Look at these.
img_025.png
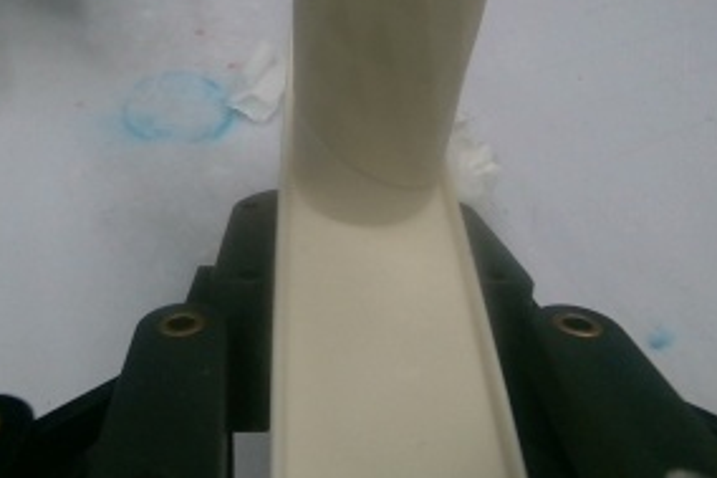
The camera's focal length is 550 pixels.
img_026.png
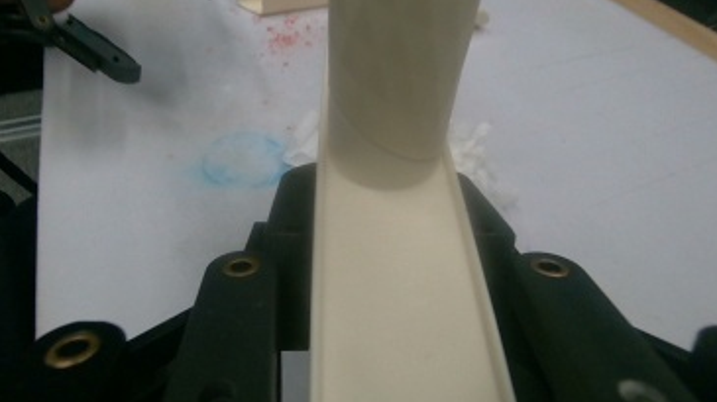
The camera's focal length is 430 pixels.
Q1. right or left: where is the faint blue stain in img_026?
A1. left

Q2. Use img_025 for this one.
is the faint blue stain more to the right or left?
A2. left

